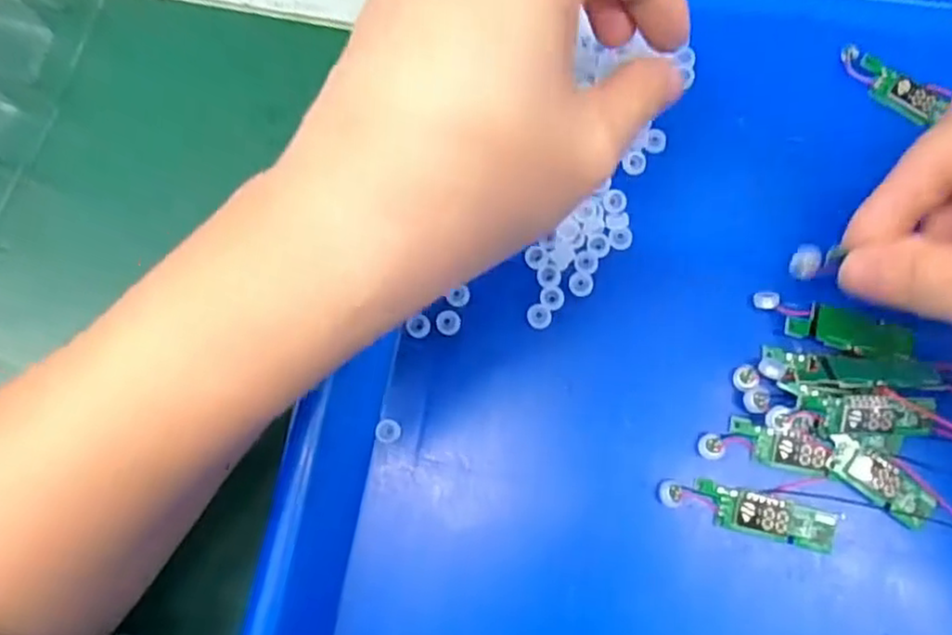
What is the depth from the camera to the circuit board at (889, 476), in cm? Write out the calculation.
Opposite edges: (829, 438), (934, 511)
Actual size parallel to the image plane ~ 3.9 cm
Apparent size = sqrt((934 - 829)**2 + (511 - 438)**2) = 128 px
Focal length ~ 670 px
Distance from the camera = focal length * actual size / apparent size = 670 * 3.9 / 128 = 20.4 cm
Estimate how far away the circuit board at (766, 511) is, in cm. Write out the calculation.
Opposite edges: (694, 490), (837, 527)
Actual size parallel to the image plane ~ 4.5 cm
Apparent size = sqrt((837 - 694)**2 + (527 - 490)**2) = 148 px
Distance from the camera = focal length * actual size / apparent size = 670 * 4.5 / 148 = 20.4 cm
